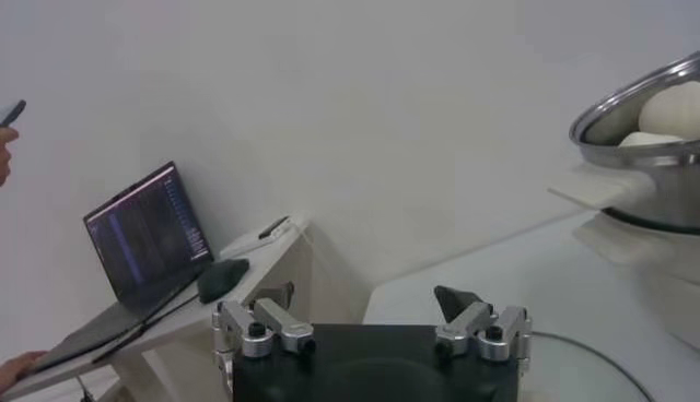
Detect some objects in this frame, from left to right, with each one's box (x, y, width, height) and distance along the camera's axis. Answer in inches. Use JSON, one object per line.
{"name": "black laptop", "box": [33, 162, 179, 211], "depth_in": 36.6}
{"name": "black computer mouse", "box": [197, 259, 52, 45], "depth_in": 22.5}
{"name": "white power strip", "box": [219, 218, 75, 42], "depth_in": 30.7}
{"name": "metal steamer pot", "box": [550, 52, 150, 183], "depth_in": 10.6}

